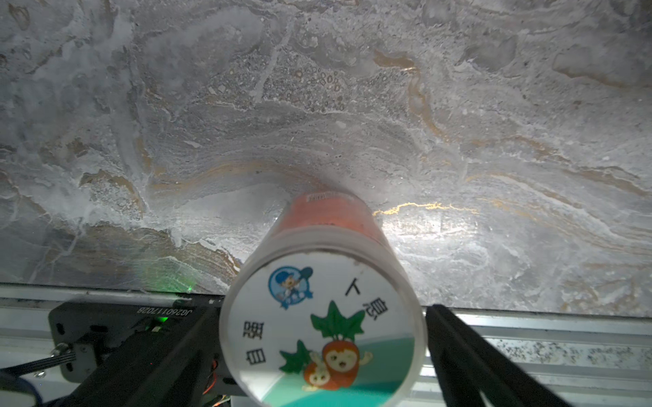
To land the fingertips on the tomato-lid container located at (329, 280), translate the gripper 0.3 cm to the right, 2.5 cm up and 0.4 cm back.
